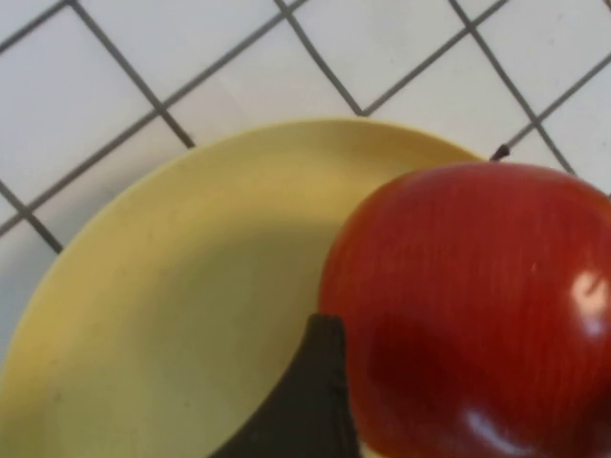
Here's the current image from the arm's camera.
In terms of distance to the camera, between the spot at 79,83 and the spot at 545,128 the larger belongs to the spot at 545,128.
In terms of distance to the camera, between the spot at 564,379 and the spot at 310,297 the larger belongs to the spot at 310,297.
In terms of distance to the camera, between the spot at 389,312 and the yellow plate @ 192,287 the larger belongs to the yellow plate @ 192,287.
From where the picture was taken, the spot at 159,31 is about 17.8 cm away.
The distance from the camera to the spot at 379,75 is 19.3 cm.
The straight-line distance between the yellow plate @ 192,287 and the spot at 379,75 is 9.2 cm.
